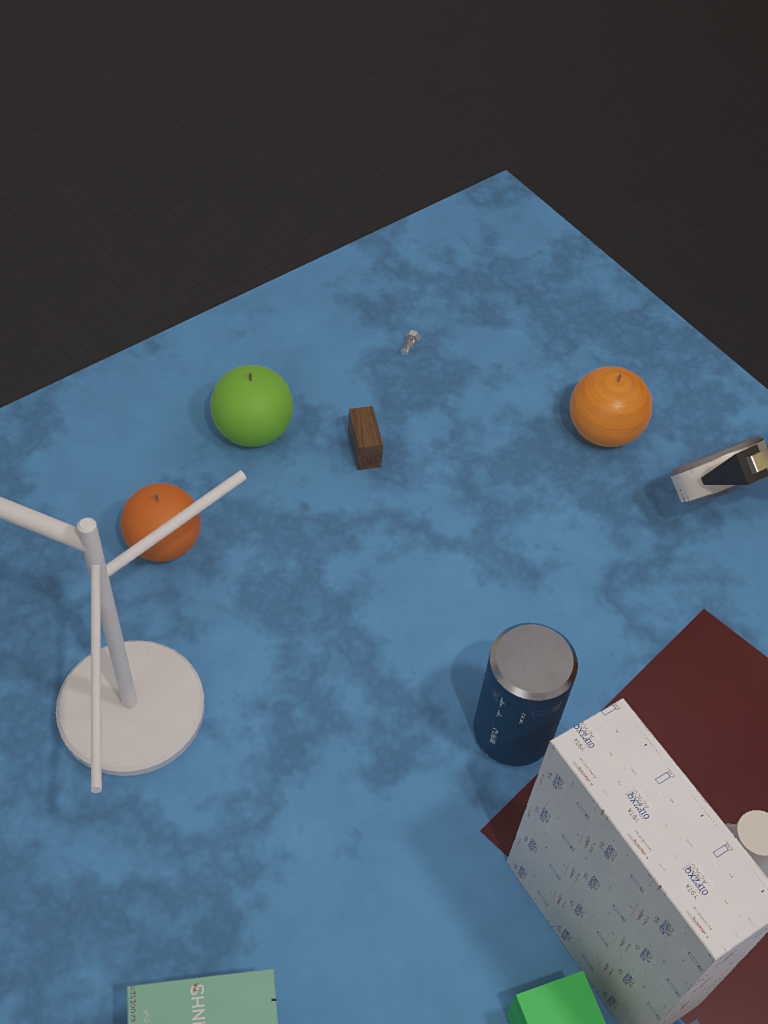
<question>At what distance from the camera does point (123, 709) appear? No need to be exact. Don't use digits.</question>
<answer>One hundred one centimetres.</answer>
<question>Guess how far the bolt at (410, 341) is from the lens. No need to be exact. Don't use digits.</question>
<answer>One hundred twenty-seven centimetres.</answer>
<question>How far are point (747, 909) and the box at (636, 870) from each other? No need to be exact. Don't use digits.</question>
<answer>Seven centimetres.</answer>
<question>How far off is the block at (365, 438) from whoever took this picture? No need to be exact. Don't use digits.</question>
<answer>One hundred sixteen centimetres.</answer>
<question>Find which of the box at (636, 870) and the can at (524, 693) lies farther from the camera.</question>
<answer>The can.</answer>
